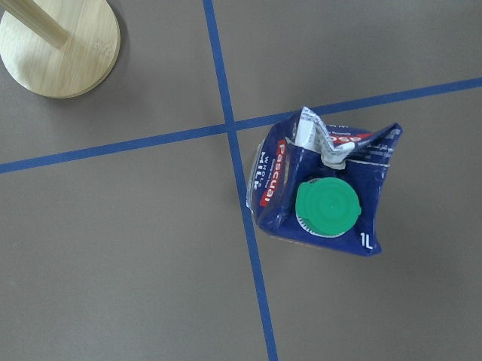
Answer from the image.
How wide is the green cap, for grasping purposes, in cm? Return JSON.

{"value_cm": 3.6}

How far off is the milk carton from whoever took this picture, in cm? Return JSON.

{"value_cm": 18.9}

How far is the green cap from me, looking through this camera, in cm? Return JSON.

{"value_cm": 18.9}

